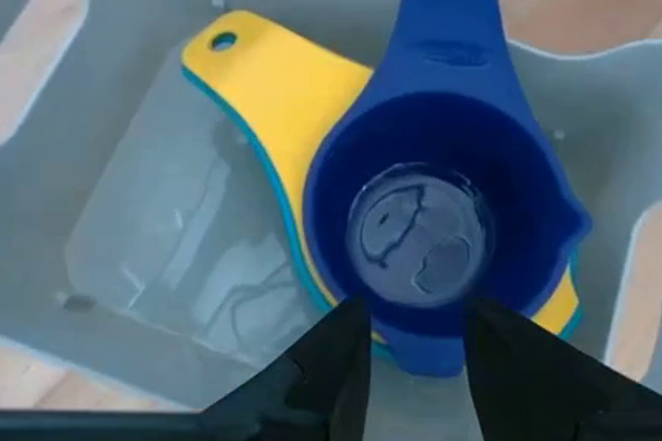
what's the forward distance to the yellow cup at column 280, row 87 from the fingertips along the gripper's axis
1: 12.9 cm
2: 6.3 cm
2
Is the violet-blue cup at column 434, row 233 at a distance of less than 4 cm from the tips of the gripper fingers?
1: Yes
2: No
2
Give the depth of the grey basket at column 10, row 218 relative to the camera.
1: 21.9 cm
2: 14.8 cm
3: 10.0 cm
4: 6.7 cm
2
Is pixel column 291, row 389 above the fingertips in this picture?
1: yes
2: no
2
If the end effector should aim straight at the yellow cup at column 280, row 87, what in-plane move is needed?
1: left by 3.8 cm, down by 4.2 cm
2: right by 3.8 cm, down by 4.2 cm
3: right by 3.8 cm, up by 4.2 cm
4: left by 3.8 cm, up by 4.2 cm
4
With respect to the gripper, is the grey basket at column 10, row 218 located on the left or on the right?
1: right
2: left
2
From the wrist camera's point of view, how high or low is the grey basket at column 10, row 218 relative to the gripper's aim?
Up by 0.6 cm.
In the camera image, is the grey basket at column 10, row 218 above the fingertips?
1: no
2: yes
2
